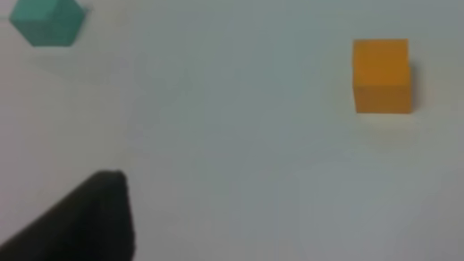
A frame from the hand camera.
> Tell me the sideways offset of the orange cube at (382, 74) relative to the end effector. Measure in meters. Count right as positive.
+0.070
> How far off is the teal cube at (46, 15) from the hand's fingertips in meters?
0.412
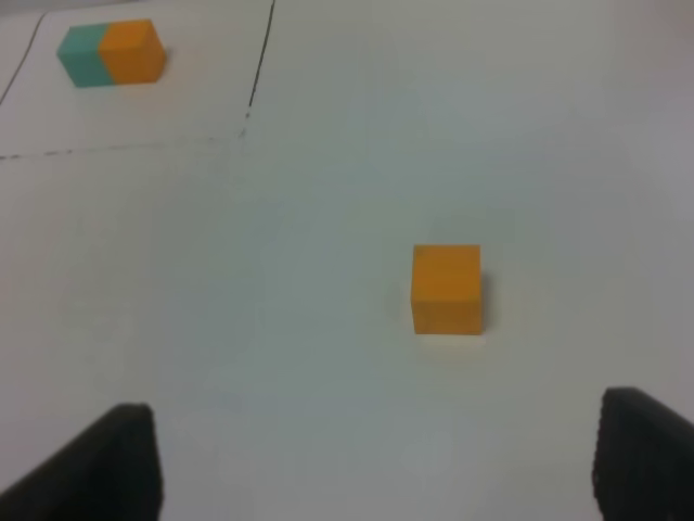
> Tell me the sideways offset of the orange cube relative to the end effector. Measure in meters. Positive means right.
+0.060
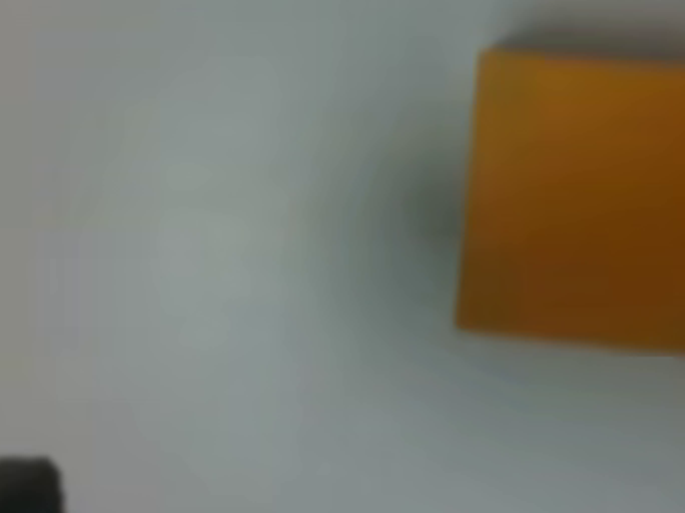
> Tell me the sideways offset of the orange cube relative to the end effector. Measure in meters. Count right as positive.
+0.026
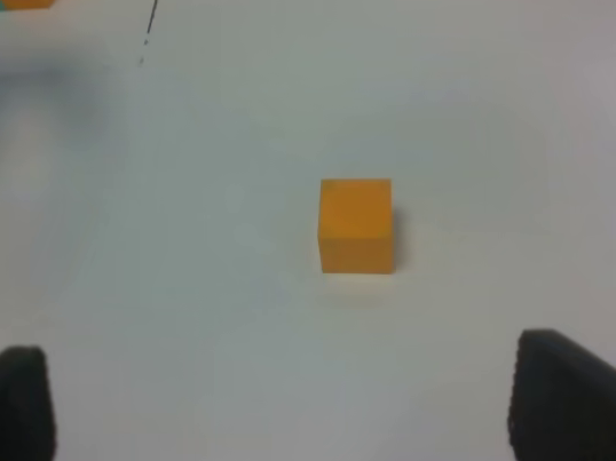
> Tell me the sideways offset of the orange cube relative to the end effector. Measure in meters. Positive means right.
+0.061
